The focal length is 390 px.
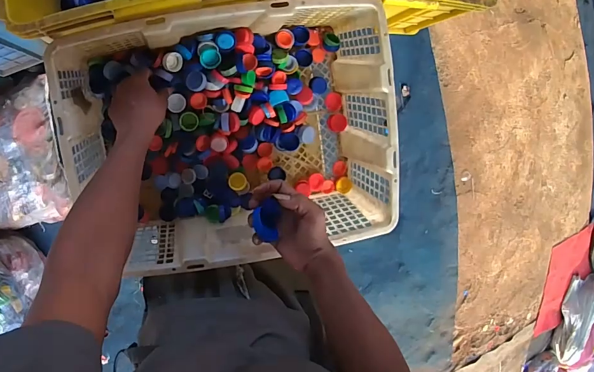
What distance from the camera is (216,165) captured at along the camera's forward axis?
0.656m

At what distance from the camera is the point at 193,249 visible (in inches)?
22.25

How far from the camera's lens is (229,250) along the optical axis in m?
0.581

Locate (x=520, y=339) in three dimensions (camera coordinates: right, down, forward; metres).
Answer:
(1.393, 0.876, 1.907)

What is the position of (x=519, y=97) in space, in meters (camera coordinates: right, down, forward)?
(1.160, -0.406, 1.702)

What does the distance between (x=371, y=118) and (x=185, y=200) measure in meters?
0.344

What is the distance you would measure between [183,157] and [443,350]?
1.715 metres

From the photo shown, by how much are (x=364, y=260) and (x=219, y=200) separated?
100.1cm

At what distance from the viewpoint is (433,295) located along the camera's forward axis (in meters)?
1.663

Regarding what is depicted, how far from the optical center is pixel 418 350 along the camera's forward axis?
1689mm

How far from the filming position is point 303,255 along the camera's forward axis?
0.519 meters

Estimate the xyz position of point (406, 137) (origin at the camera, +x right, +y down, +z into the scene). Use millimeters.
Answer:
(448, -186, 1530)

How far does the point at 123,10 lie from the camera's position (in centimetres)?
42.1

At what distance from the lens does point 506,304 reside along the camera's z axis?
6.021ft

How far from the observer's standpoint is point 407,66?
1.467m
